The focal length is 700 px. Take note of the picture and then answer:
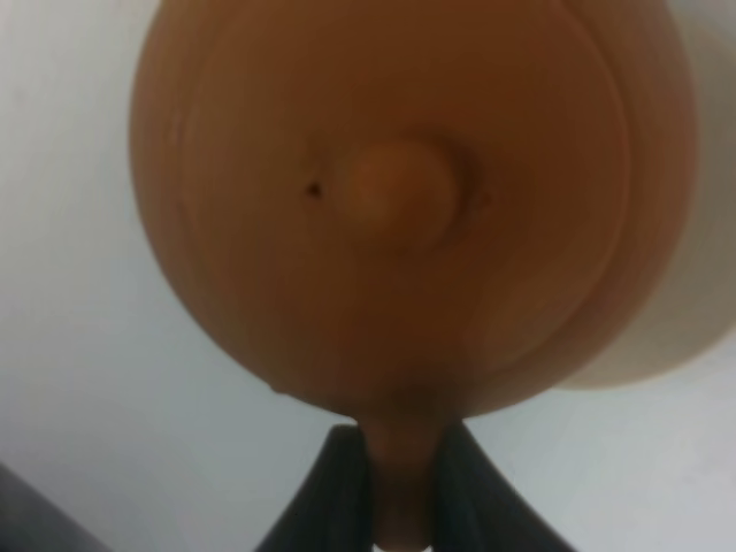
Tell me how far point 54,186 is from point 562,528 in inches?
7.96

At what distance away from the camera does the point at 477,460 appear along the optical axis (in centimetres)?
10.1

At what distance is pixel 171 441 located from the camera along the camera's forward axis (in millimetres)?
253

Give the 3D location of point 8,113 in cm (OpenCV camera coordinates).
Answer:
(-12.0, -5.4, 23.4)

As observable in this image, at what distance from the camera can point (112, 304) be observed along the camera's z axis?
0.801 feet

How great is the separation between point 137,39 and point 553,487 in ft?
0.631

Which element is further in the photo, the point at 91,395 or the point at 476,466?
the point at 91,395

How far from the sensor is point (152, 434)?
0.254 m

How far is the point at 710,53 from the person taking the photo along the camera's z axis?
0.183 m

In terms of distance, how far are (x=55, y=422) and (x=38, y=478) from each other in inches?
1.06

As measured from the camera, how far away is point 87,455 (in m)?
0.263

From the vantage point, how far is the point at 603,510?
0.225 m

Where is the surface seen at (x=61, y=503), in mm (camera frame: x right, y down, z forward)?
(-118, 87, 271)

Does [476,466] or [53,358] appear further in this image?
[53,358]

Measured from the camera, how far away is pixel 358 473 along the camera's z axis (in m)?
0.098

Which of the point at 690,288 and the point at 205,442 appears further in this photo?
the point at 205,442
